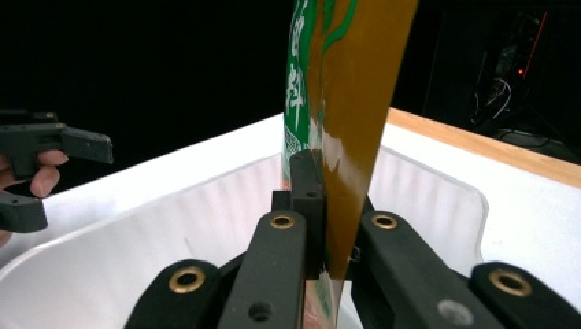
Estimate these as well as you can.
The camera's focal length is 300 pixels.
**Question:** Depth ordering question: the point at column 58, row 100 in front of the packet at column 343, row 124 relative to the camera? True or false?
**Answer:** false

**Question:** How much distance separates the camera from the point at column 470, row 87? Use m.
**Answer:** About 1.371 meters.

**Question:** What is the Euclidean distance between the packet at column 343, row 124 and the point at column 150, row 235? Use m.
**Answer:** About 0.168 meters apart.

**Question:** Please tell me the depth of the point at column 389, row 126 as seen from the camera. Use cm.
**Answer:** It's 43.2 centimeters away.

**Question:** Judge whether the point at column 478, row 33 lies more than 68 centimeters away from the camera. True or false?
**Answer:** true

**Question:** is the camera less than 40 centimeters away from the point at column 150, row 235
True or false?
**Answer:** true

